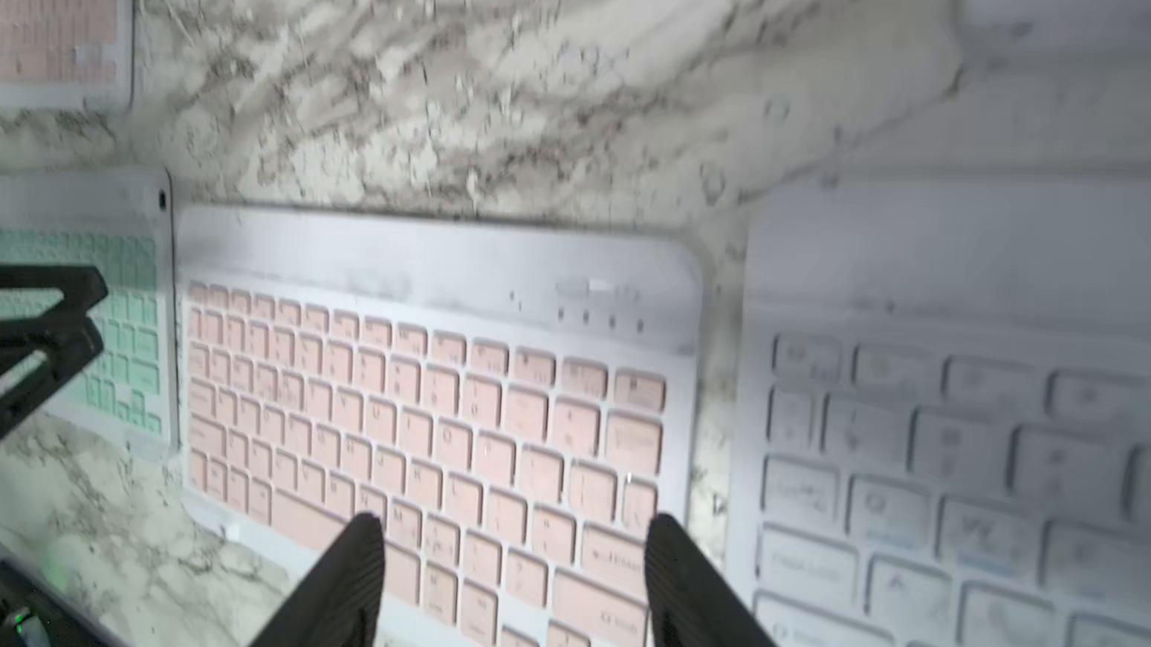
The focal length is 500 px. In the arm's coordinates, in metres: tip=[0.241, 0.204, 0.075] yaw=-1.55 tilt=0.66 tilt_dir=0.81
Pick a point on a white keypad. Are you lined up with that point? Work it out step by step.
White keypad: pixel (978, 449)
Where the gripper would land if it went straight down: (621, 441)
Gap right in the image ≈ 0.082 m
Gap up in the image ≈ 0.012 m
Image right, in the arm's axes = (cos(yaw), sin(yaw)) = (cos(-1.55), sin(-1.55)) = (0.021, -1.000)
Image up, in the arm's axes = (-sin(yaw), cos(yaw)) = (1.000, 0.021)
Move = gap right · image right + gap up · image up = 0.082 · (0.021, -1.000) + 0.012 · (1.000, 0.021) = (0.014, -0.082) m
Goal = tip + move = (0.241, 0.204) + (0.014, -0.082) = (0.255, 0.122) m
Length of the move = √(0.014² + (-0.082)²) = 0.083 m
Lined up (within 0.02 m)? 0.083 ≥ 0.02, so no
